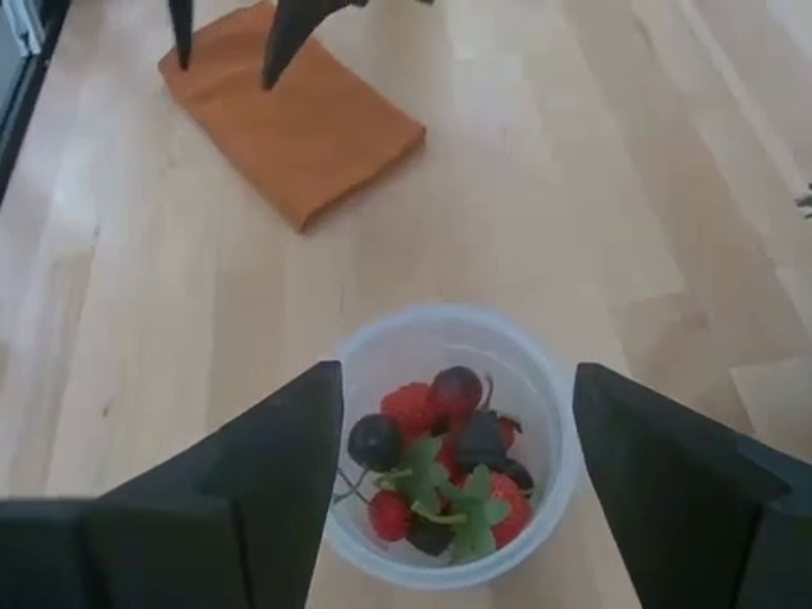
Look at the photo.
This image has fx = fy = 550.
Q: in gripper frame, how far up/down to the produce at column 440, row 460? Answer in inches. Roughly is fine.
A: The TCP, moving up or down in the gripper's own frame to center on the produce at column 440, row 460, needs to go 4 in down.
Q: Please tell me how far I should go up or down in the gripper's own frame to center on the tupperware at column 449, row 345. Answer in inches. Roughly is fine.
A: The up/down offset of the tupperware at column 449, row 345 from the tool axis, in the tool frame, is 2 in down.
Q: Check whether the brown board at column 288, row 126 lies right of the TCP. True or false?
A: False
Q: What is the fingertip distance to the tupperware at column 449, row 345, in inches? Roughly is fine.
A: The fingertips are 5 in from the tupperware at column 449, row 345.
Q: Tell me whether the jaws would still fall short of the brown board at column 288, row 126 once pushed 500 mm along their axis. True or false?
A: False
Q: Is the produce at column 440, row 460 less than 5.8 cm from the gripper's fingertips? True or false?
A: False
